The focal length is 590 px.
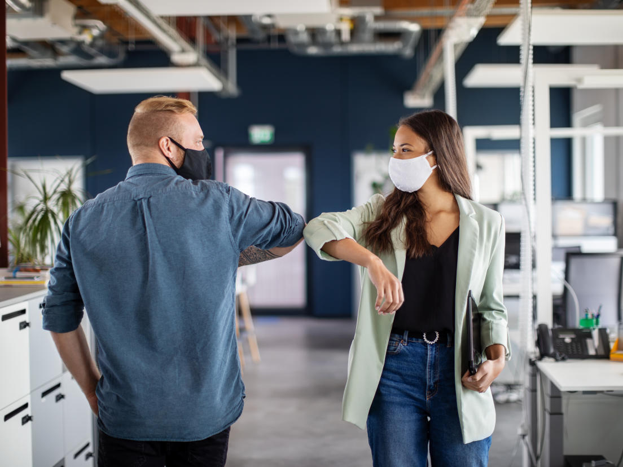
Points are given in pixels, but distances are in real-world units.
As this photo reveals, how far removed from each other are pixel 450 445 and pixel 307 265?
23.4ft

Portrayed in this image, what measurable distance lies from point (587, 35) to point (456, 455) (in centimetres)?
361

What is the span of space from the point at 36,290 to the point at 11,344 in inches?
15.4

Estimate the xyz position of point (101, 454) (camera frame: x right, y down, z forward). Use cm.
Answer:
(-54, 57, 151)

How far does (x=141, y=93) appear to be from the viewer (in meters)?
8.79

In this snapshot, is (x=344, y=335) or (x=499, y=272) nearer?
(x=499, y=272)

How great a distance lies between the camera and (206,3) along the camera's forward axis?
4.01 metres

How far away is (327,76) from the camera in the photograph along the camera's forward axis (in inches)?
339

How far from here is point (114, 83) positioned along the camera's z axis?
19.7 feet

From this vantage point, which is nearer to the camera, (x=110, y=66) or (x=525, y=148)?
(x=525, y=148)

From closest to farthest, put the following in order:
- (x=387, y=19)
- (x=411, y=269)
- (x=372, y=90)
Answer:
(x=411, y=269) → (x=387, y=19) → (x=372, y=90)

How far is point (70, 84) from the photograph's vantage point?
8961 millimetres

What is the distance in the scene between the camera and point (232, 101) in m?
8.73

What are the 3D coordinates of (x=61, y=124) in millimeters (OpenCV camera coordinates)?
(-3803, -1651, 8963)

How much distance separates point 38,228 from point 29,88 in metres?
6.71

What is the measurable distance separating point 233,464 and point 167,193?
99.2 inches

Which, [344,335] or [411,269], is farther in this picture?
[344,335]

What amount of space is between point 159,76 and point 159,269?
4716mm

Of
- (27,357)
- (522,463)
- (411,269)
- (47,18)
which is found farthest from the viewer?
(47,18)

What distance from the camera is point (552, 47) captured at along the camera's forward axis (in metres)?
8.18

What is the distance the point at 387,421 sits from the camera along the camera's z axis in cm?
158

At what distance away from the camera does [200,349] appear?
1401 millimetres

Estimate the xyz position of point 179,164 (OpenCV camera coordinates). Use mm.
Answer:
(-348, -182, 1547)
